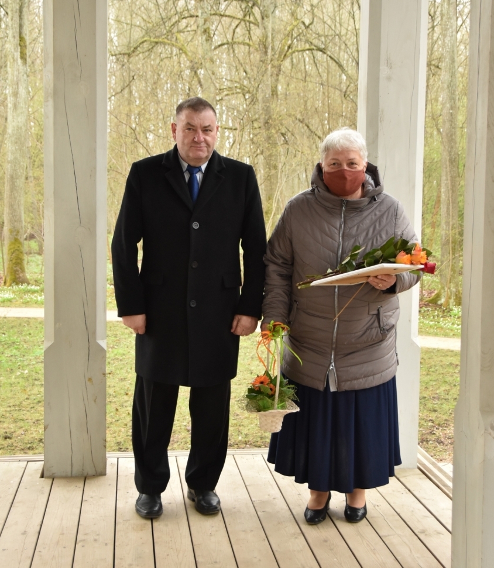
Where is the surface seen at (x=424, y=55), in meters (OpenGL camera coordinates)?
(0.93, 1.19, -3.50)

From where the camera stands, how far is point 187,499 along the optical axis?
128 inches

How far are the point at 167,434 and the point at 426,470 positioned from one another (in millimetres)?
1454

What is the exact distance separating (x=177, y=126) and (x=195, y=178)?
9.4 inches

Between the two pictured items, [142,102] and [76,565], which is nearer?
[76,565]

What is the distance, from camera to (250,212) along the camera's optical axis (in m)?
3.04

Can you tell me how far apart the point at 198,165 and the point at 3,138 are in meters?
3.74

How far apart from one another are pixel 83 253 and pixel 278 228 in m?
1.08

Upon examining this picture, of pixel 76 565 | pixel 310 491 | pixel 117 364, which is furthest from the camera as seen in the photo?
pixel 117 364

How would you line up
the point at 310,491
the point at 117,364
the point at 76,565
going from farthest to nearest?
the point at 117,364, the point at 310,491, the point at 76,565

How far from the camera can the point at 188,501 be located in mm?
3223

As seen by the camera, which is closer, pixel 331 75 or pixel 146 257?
pixel 146 257

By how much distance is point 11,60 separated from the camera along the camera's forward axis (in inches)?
231

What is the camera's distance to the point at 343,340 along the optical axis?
2.82 metres

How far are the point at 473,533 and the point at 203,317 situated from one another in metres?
1.35

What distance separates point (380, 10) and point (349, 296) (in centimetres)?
163

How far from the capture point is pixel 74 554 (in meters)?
2.71

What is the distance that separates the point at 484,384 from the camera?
2.32m

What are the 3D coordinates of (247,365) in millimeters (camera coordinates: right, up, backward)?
(8, -711, -5932)

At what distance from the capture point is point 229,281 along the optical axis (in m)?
2.99

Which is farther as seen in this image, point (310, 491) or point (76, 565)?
point (310, 491)

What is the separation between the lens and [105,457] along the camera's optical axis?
11.6 feet

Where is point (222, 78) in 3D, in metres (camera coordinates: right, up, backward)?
(-0.21, 1.78, -5.81)
